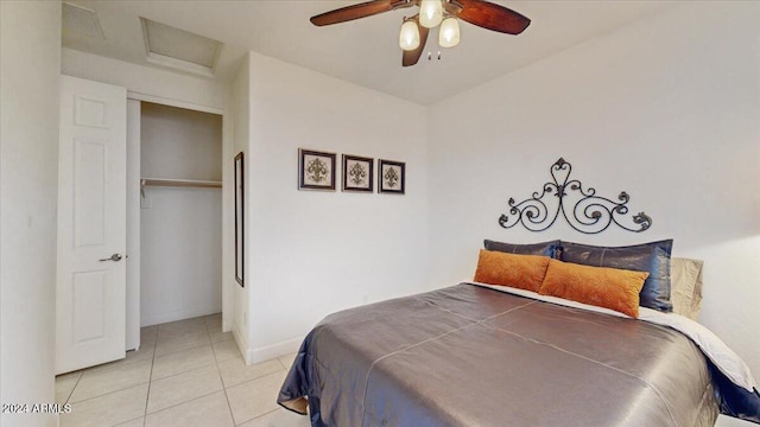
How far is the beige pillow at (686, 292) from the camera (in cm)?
181.0
